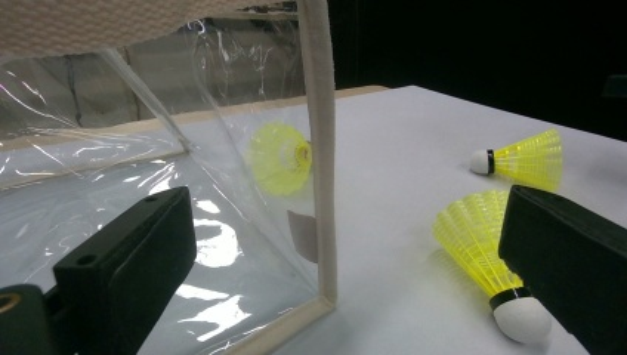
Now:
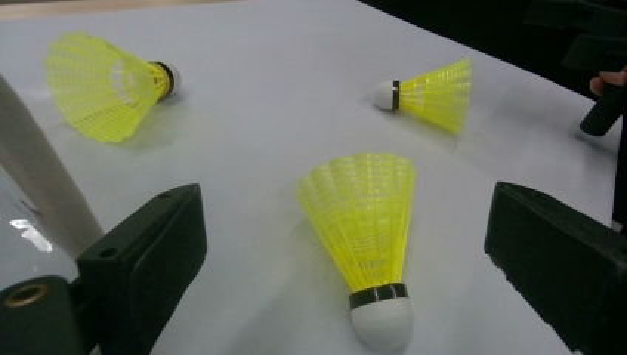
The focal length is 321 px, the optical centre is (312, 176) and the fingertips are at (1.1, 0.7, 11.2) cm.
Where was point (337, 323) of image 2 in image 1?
[482, 324]
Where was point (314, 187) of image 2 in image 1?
[450, 217]
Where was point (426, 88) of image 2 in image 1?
[519, 153]
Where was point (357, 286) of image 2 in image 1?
[491, 292]
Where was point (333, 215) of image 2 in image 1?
[470, 236]
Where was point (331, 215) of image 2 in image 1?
[469, 236]
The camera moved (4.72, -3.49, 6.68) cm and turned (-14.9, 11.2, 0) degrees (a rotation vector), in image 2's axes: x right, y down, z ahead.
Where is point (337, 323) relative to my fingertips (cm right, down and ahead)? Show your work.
Same point in image 1: (482, 324)
Lens distortion: small
With the camera's turn undone = (482, 324) rotated by (14.9, -11.2, 0) degrees = (399, 225)
Parallax in y = 225 - 323 = -98 px
Pixels from centre = 225 - 176 = 49 px
Depth = (focal length * move down - pixels from centre * move ahead) / parallax = (321 * (-3.49) - 49 * 6.68) / (-98) = (-1120.29 - 327.32) / (-98) = -1447.61 / (-98) = 14.8 cm
Right of the camera = (x - centre x) * depth / focal length = (337 - 312) * 14.8 / 321 = 1.2 cm
Down from the camera = (y - centre y) * depth / focal length = (323 - 176) * 14.8 / 321 = 6.8 cm
From the fingertips = (right, down, depth) - fingertips = (1.2, 6.8, 14.8) - (1.1, 0.7, 11.2) = (0.1, 6.1, 3.6) cm
Would the fingertips close on that exact spot? no
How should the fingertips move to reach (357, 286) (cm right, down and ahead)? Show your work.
Same point in image 1: (491, 292)
Lens distortion: small
With the camera's turn undone = (491, 292) rotated by (14.9, -11.2, 0) degrees = (409, 198)
Parallax in y = 198 - 286 = -88 px
Pixels from centre = 198 - 176 = 22 px
Depth = (focal length * move down - pixels from centre * move ahead) / parallax = (321 * (-3.49) - 22 * 6.68) / (-88) = (-1120.29 - 146.96) / (-88) = -1267.25 / (-88) = 14.4 cm
Right of the camera = (x - centre x) * depth / focal length = (357 - 312) * 14.4 / 321 = 2.0 cm
Down from the camera = (y - centre y) * depth / focal length = (286 - 176) * 14.4 / 321 = 4.9 cm
From the fingertips = (right, down, depth) - fingertips = (2.0, 4.9, 14.4) - (1.1, 0.7, 11.2) = (0.9, 4.2, 3.2) cm
Would the fingertips close on that exact spot? no
